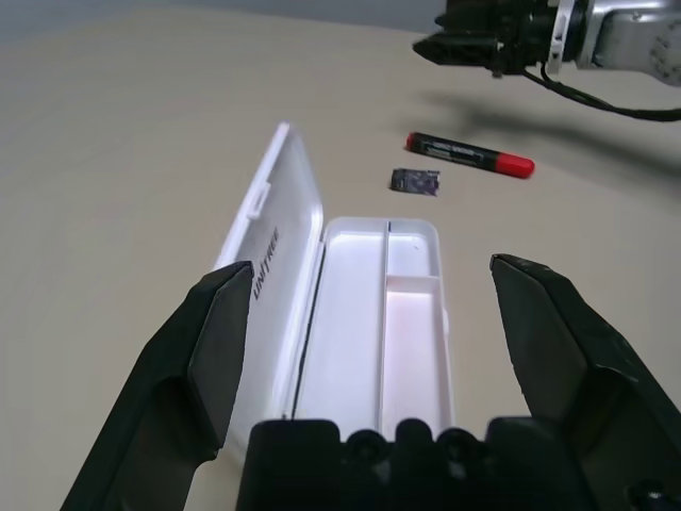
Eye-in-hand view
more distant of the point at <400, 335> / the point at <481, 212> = point at <481, 212>
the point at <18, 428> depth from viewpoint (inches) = 8.8
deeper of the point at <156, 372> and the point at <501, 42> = point at <501, 42>
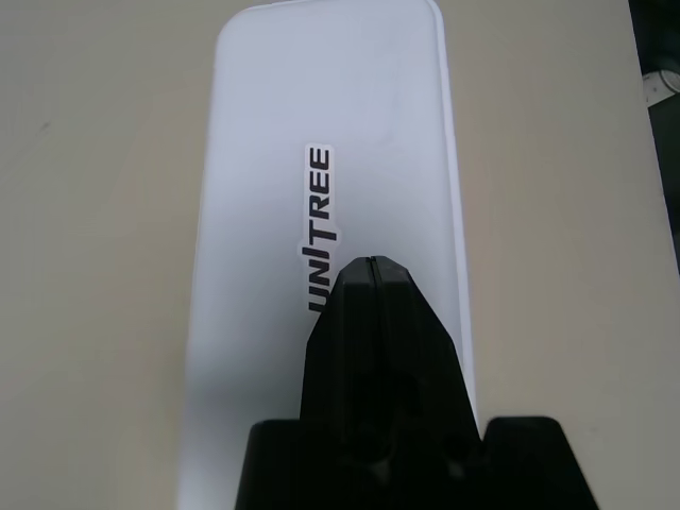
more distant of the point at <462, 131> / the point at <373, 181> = point at <462, 131>
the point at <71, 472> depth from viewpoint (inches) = 5.7
